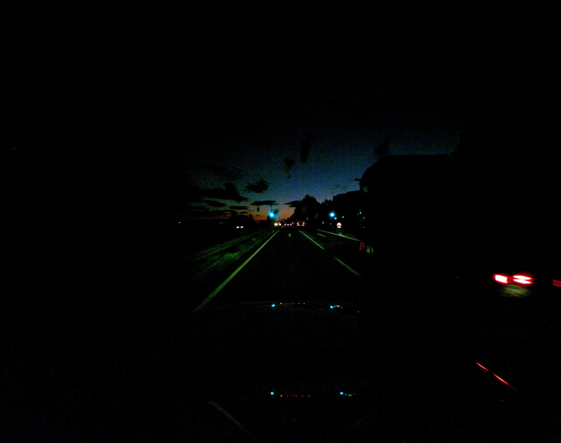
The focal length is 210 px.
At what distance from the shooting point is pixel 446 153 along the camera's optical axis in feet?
19.6

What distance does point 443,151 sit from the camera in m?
6.01

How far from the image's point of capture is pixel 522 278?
8.43ft

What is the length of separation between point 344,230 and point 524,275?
29.2m

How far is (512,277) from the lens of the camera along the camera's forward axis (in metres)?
2.68

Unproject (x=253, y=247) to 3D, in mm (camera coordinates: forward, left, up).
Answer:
(12237, 1800, -1569)

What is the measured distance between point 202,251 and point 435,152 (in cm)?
739

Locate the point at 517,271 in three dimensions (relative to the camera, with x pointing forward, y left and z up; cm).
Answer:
(262, -290, -63)

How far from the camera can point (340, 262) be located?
7631 millimetres

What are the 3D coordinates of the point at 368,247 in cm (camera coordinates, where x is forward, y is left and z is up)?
(771, -308, -98)

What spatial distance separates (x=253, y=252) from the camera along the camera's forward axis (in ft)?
33.7

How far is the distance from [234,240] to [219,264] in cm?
403

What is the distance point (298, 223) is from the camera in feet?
210

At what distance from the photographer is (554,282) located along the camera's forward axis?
2340 mm

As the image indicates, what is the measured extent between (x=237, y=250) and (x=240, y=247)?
39cm

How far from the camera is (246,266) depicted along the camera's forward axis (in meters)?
7.12
